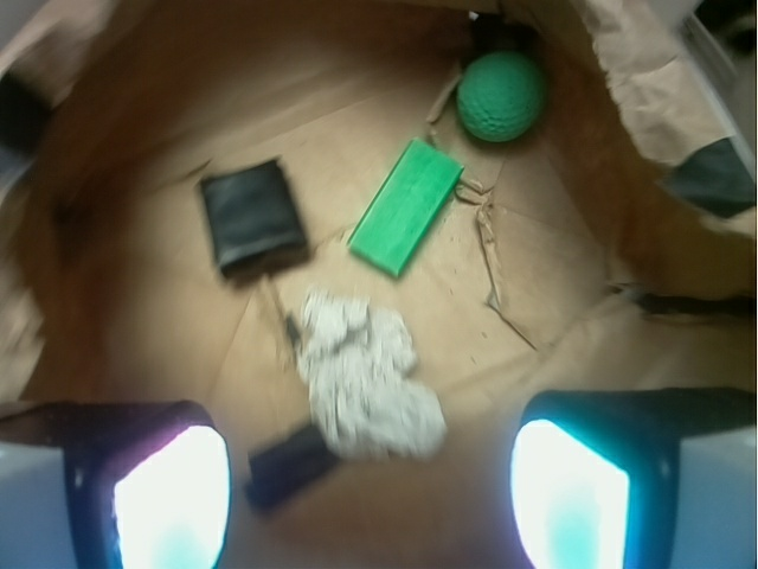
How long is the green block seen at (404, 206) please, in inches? 2.6 in.
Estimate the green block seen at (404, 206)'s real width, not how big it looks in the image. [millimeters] That'd be about 30 mm.
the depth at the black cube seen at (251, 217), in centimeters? Roughly 17.4 cm from the viewpoint.
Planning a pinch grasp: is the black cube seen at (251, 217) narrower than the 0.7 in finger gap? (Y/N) N
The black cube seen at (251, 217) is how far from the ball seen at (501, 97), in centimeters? Estimated: 12.6 cm.
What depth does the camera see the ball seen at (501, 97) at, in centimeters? The camera is 17.4 cm from the ball seen at (501, 97).
